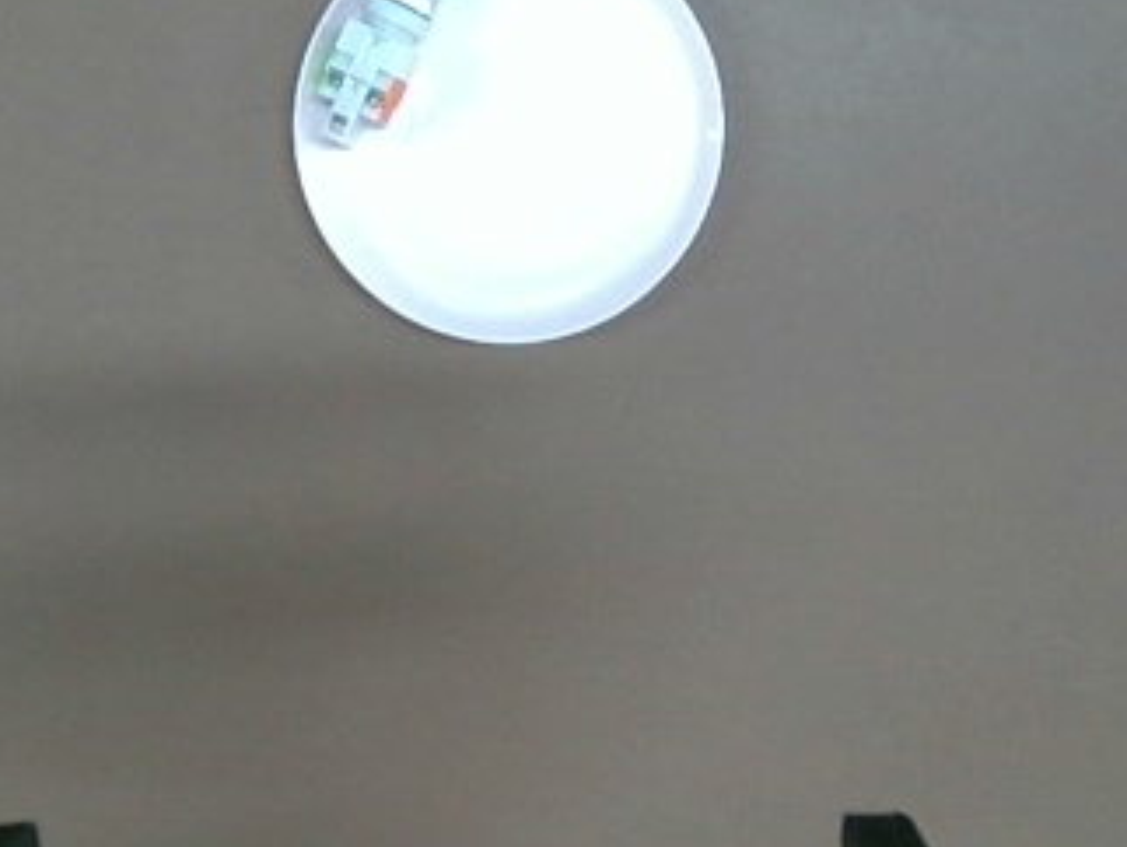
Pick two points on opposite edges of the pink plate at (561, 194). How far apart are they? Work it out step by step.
Actual size: about 18.7 cm
Opposite edges: (292, 127), (726, 127)
Size in the image = 726 - 292 = 434 px
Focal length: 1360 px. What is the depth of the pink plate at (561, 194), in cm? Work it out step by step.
Distance = focal length * actual size / size in the image = 1360 * 18.7 / 434 = 58.6 cm
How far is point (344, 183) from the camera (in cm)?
59.2
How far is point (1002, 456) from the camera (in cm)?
61.4
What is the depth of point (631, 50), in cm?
58.6
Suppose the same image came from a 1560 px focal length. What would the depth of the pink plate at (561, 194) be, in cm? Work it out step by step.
Distance = focal length * actual size / size in the image = 1560 * 18.7 / 434 = 67.2 cm
